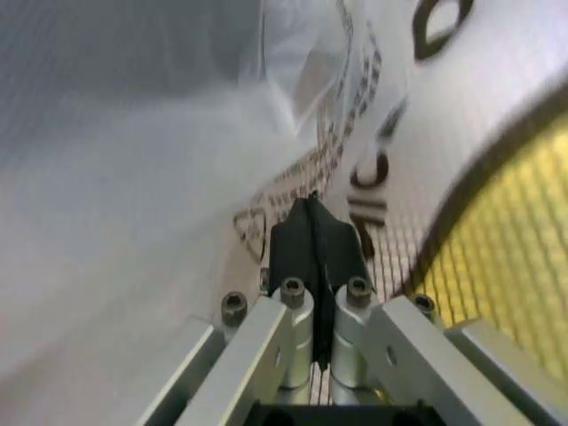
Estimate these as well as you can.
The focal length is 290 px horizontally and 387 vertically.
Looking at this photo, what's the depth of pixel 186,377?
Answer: 6.7 centimetres.
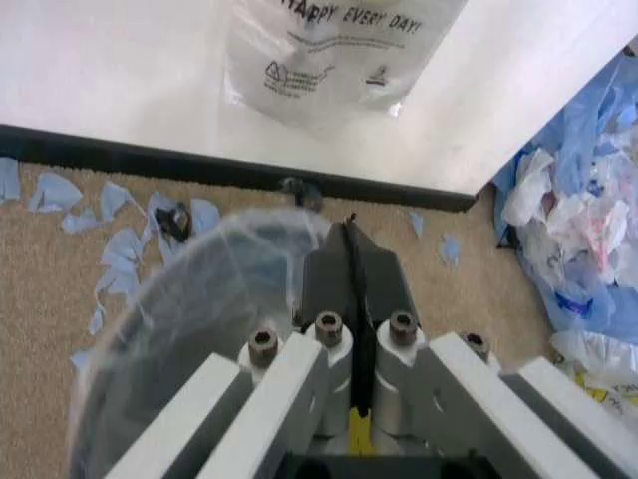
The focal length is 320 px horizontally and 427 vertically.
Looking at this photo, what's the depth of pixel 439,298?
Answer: 72.6 centimetres.
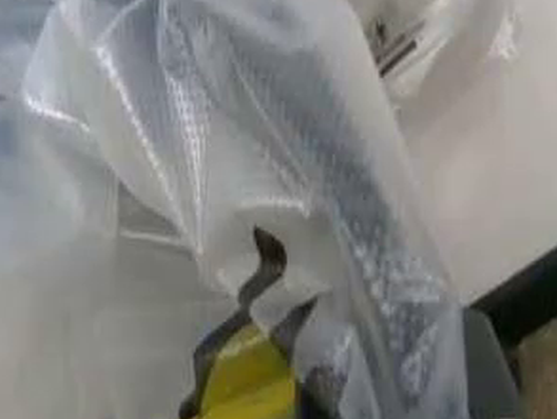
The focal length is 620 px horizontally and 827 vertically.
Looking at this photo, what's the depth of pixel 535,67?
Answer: 41.1 centimetres.
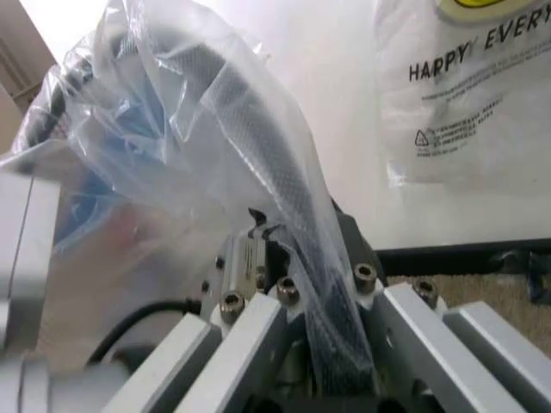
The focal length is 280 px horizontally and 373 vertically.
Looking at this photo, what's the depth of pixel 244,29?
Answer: 44.1 centimetres.
